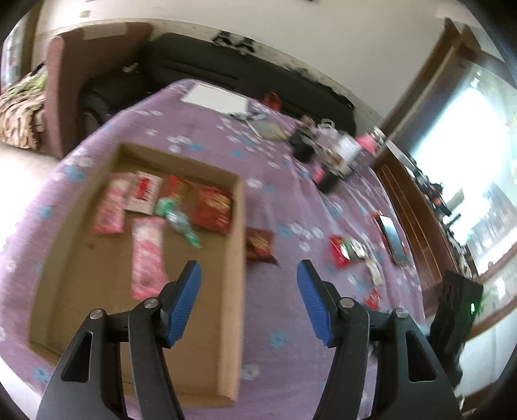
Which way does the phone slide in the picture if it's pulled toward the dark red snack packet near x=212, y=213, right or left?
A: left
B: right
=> A: left
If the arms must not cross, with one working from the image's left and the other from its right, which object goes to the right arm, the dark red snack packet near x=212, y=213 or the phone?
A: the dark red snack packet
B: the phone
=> B: the phone
